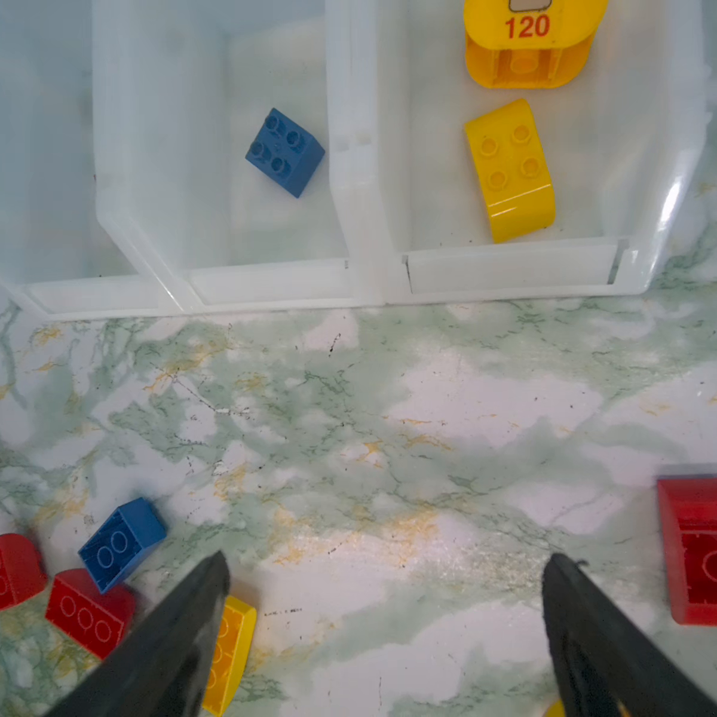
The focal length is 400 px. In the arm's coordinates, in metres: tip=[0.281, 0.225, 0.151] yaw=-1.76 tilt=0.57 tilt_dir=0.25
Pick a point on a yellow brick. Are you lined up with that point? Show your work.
Yellow brick: at (506, 150)
Going straight down, the gripper lands at: (441, 452)
Gap right in the image ≈ 0.036 m
Gap up in the image ≈ 0.146 m
Image right, in the arm's axes = (cos(yaw), sin(yaw)) = (cos(-1.76), sin(-1.76)) = (-0.188, -0.982)
Image up, in the arm's axes = (-sin(yaw), cos(yaw)) = (0.982, -0.188)
Move = gap right * image right + gap up * image up = 0.036 * (-0.188, -0.982) + 0.146 * (0.982, -0.188) = (0.137, -0.063) m
Goal = tip + move = (0.281, 0.225) + (0.137, -0.063) = (0.418, 0.162) m
Length of the move = sqrt(0.137^2 + (-0.063)^2) = 0.151 m
Lined up (within 0.02 m)? 0.151 >= 0.02, so no
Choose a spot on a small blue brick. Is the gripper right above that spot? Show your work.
Small blue brick: at (287, 153)
Going straight down, the gripper lands at: (441, 452)
Gap right in the image ≈ -0.083 m
Gap up in the image ≈ 0.161 m
Image right, in the arm's axes = (cos(yaw), sin(yaw)) = (cos(-1.76), sin(-1.76)) = (-0.188, -0.982)
Image up, in the arm's axes = (-sin(yaw), cos(yaw)) = (0.982, -0.188)
Move = gap right * image right + gap up * image up = -0.083 * (-0.188, -0.982) + 0.161 * (0.982, -0.188) = (0.174, 0.051) m
Goal = tip + move = (0.281, 0.225) + (0.174, 0.051) = (0.455, 0.276) m
Length of the move = sqrt(0.174^2 + 0.051^2) = 0.181 m
Lined up (within 0.02 m)? 0.181 >= 0.02, so no
